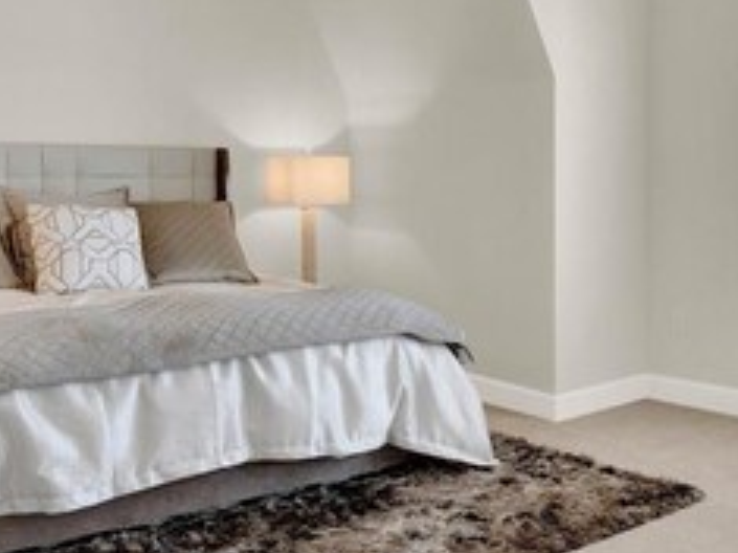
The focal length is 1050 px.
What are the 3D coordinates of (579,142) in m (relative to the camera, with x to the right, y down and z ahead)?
(0.99, -0.62, 4.80)

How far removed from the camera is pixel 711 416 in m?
4.82

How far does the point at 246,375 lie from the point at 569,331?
6.01ft

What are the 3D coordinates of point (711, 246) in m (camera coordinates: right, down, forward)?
(1.64, -0.14, 4.86)

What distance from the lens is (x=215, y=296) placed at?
157 inches

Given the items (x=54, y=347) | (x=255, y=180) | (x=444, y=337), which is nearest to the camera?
(x=54, y=347)

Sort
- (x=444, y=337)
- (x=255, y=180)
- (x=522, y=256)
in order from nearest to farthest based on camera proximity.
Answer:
(x=444, y=337), (x=522, y=256), (x=255, y=180)

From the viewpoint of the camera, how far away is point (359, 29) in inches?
222

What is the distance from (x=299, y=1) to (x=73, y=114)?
139cm

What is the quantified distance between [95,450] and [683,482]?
2.00 m

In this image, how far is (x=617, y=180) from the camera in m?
5.00

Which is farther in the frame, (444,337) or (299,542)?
(444,337)

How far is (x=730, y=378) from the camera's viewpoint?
4.84 meters

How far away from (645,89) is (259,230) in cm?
224

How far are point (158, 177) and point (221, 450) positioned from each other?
2.32m

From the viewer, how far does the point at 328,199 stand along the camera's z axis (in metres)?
5.62

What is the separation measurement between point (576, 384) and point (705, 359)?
0.65 meters

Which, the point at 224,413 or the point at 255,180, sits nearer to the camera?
the point at 224,413

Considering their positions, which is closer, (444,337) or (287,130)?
(444,337)

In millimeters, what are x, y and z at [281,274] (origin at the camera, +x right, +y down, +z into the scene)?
(-459, -25, 6002)

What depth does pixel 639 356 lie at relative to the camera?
5.21 m

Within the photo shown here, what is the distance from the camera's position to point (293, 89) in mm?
5955

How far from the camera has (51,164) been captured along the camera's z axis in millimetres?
5292
